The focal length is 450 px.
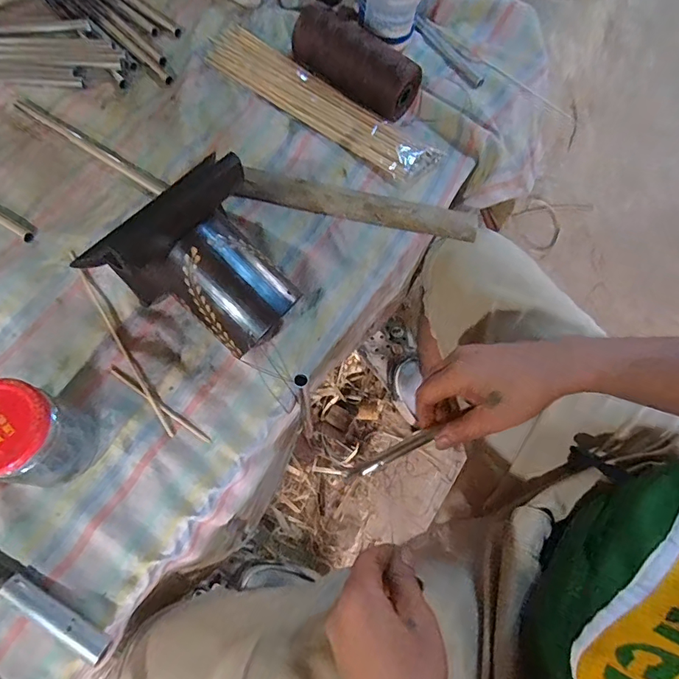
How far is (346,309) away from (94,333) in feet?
0.776

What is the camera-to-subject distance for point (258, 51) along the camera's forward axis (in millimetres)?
539

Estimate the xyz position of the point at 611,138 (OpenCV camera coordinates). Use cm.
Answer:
(60.1, -44.3, 98.6)

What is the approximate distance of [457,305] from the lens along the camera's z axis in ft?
1.696

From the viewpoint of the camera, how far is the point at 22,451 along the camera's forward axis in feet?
0.965

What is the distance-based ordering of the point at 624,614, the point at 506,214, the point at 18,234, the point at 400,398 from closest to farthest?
the point at 624,614, the point at 18,234, the point at 506,214, the point at 400,398

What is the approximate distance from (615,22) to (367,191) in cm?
99.8

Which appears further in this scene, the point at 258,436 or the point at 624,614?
the point at 258,436

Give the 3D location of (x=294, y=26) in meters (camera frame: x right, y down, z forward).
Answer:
(-0.054, -0.379, 0.541)

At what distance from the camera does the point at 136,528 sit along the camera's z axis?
1.167 ft

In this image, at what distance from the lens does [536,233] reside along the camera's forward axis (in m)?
0.983

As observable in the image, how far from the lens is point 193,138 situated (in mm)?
496

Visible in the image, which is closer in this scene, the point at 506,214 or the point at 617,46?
the point at 506,214

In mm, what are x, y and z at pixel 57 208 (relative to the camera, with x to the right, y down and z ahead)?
(-289, -135, 458)

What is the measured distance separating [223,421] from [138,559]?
0.399 ft

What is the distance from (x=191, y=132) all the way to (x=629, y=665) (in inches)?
22.57

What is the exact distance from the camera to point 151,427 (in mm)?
387

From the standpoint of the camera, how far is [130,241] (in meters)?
0.350

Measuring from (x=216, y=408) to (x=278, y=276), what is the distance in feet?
0.427

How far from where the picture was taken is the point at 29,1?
0.553 meters

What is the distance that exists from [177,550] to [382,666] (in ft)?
0.595

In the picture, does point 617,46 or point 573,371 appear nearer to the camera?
point 573,371

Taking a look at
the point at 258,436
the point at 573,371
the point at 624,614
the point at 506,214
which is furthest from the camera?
the point at 506,214
